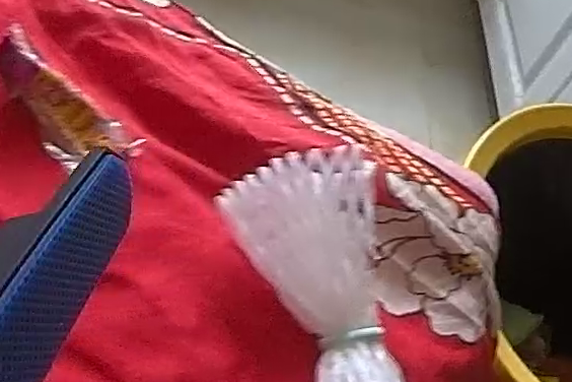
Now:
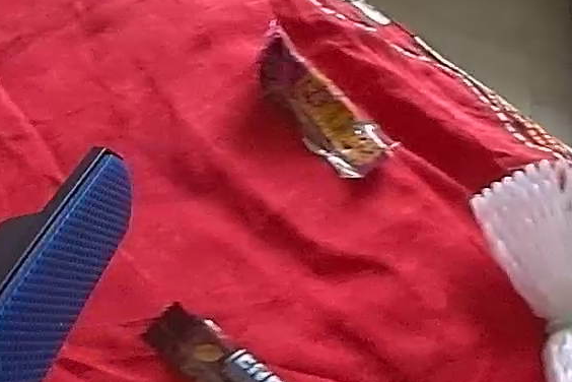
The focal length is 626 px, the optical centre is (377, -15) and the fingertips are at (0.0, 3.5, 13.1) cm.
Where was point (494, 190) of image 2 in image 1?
[237, 190]
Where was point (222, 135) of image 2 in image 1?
out of view
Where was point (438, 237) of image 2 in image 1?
[193, 243]
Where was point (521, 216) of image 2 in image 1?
[271, 220]
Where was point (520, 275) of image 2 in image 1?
[282, 286]
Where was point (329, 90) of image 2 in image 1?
[65, 87]
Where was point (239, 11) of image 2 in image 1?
out of view
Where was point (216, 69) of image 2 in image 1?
out of view
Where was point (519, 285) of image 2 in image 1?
[283, 297]
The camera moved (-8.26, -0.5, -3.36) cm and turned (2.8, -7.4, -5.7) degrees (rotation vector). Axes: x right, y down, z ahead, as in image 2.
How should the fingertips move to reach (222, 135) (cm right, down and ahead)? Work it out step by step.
In image 1: out of view, so can't triangulate
Depth ~ 26.2 cm
Right of the camera ~ -6.7 cm
Down from the camera ~ 6.6 cm
From the fingertips = (right, down, depth) - fingertips = (-6.7, 6.6, 26.2) - (0.0, 3.5, 13.1) = (-6.7, 3.1, 13.1) cm
If I closed now, would that point be between the fingertips? no
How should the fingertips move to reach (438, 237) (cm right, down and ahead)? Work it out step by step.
In image 1: (193, 243)
Lens distortion: too large to triangulate
Depth ~ 26.4 cm
Right of the camera ~ 2.8 cm
Down from the camera ~ 11.3 cm
From the fingertips = (right, down, depth) - fingertips = (2.8, 11.3, 26.4) - (0.0, 3.5, 13.1) = (2.8, 7.8, 13.3) cm
If I closed now, would that point be between the fingertips? no
